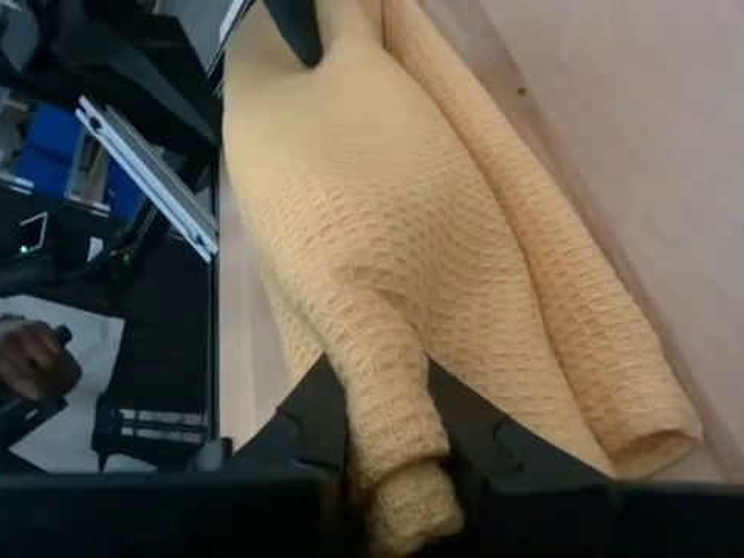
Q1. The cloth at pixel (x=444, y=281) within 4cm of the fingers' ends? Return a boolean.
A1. true

